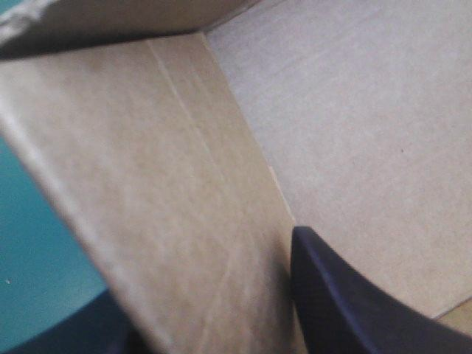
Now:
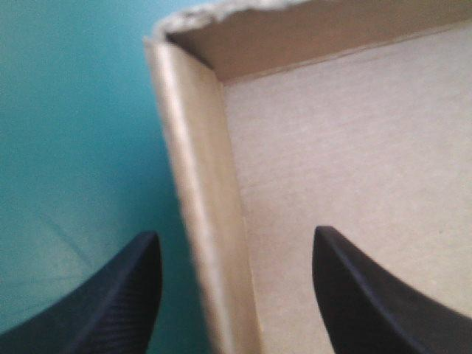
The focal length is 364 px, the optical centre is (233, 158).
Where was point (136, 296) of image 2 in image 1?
on the gripper
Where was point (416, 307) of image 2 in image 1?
on the gripper
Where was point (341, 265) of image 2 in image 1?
on the gripper
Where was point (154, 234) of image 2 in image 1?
on the gripper
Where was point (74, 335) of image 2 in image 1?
on the gripper
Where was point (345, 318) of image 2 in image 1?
on the gripper
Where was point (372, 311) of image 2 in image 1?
on the gripper
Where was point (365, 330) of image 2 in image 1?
on the gripper
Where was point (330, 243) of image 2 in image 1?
on the gripper
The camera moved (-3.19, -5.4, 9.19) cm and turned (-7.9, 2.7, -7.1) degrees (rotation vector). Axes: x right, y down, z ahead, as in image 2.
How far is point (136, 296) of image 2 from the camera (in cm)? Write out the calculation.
In image 1: it moves with the camera, so can't triangulate
Estimated depth ≈ 9.4 cm
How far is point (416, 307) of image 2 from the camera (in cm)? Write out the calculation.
In image 1: it moves with the camera, so can't triangulate
Estimated depth ≈ 7.2 cm
